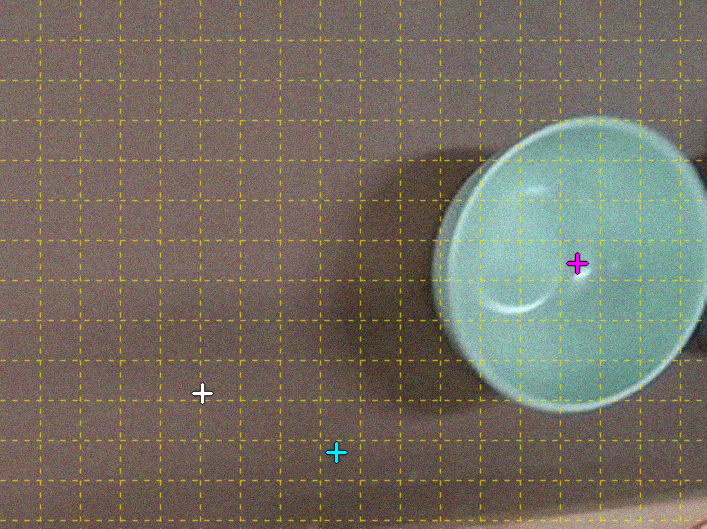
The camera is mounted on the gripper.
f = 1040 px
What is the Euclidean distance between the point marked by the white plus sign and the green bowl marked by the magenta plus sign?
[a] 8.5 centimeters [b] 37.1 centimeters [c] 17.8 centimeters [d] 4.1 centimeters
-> [c]
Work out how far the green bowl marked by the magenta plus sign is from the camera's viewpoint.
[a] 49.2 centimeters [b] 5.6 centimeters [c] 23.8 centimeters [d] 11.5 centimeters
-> [a]
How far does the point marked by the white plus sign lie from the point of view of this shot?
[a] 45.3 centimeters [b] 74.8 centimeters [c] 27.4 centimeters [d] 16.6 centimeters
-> [a]
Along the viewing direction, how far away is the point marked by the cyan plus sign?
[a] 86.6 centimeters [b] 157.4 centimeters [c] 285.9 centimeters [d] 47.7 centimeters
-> [d]
